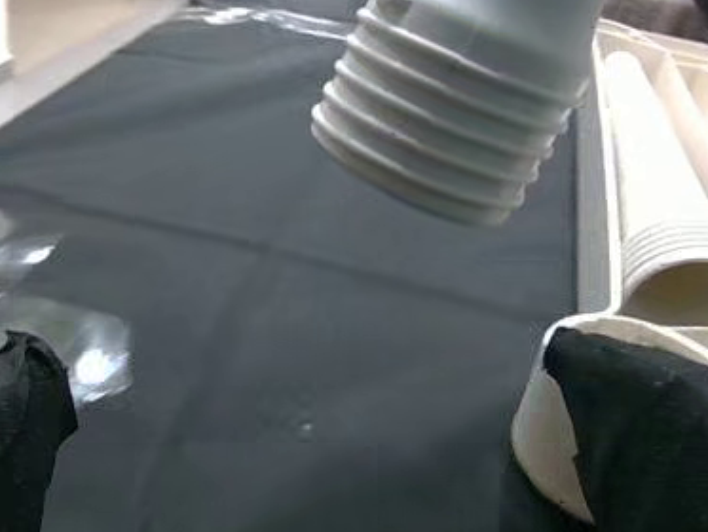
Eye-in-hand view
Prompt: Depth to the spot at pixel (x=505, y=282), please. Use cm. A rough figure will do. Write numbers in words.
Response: thirty-two centimetres

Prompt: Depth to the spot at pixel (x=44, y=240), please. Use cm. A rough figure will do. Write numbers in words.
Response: twenty-nine centimetres

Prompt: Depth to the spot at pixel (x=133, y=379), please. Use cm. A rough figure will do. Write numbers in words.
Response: twenty-three centimetres

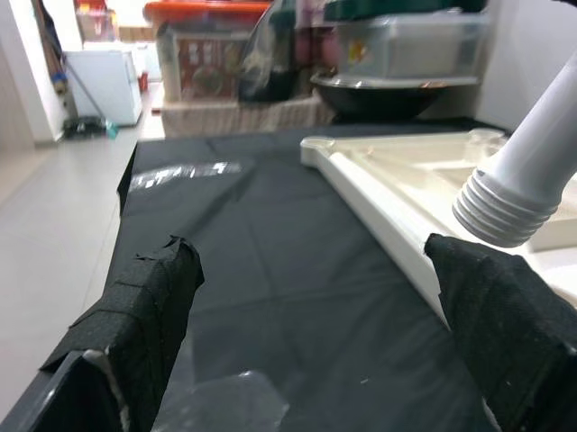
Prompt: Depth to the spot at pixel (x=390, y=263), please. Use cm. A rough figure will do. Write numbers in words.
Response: thirty-six centimetres

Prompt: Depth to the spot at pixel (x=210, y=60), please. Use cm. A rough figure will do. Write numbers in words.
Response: one hundred nine centimetres

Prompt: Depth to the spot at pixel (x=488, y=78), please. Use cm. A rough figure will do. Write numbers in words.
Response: ninety centimetres

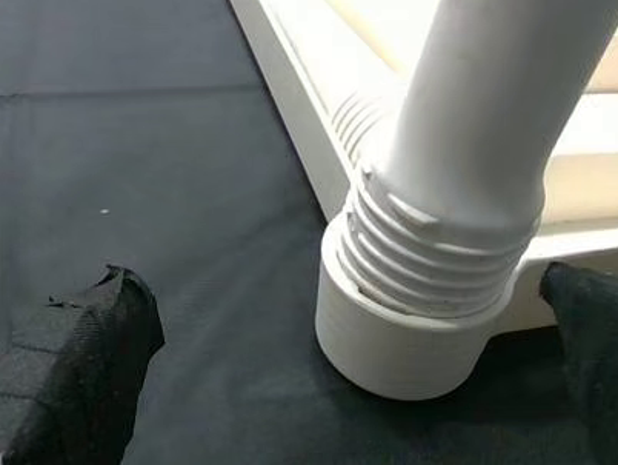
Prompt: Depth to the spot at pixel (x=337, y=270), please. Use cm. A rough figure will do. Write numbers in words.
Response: seventeen centimetres

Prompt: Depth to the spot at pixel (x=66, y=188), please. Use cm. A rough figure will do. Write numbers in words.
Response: twenty-four centimetres

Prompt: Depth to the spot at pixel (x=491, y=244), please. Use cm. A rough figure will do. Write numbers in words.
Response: fourteen centimetres

